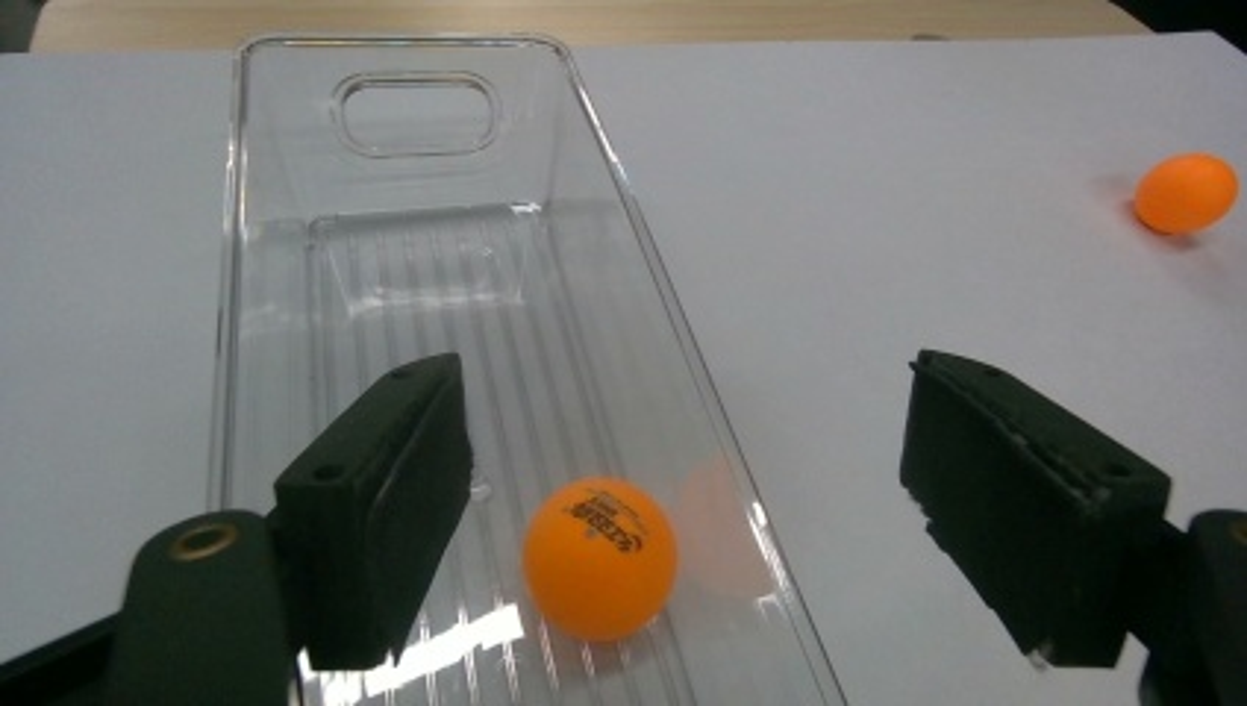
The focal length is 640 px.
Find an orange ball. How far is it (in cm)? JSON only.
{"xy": [598, 542], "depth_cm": 15.1}
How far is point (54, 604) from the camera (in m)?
0.165
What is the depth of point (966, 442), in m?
0.082
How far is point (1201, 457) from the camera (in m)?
0.255
